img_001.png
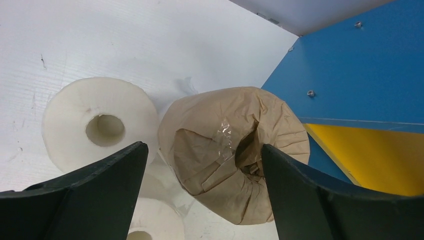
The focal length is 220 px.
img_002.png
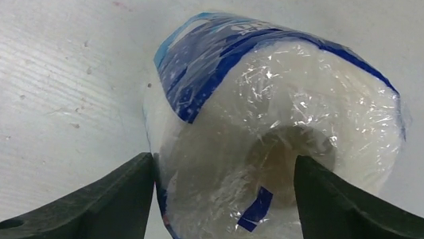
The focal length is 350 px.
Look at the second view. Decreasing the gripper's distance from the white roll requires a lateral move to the right.
